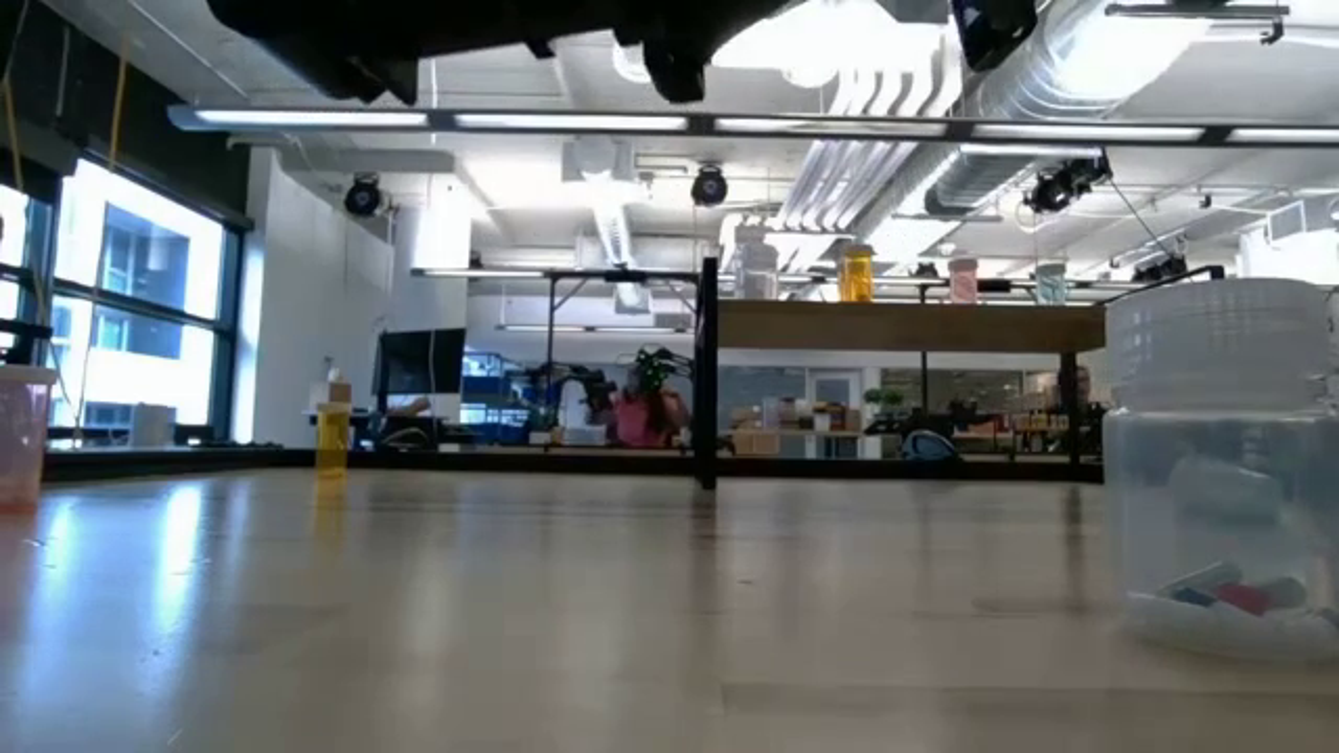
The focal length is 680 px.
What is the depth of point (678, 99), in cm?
38.1
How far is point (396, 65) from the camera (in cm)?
30.7
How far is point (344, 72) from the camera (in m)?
0.33
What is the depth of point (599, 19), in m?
0.29
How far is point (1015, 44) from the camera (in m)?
0.35
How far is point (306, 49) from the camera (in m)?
0.31
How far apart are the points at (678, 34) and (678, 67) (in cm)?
2.4
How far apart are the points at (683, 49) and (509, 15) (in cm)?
9.3
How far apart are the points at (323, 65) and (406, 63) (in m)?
0.04
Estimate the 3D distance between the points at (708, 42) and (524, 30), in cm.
8.5
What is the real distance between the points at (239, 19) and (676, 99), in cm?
20.9
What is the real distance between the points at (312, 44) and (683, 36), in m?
0.17
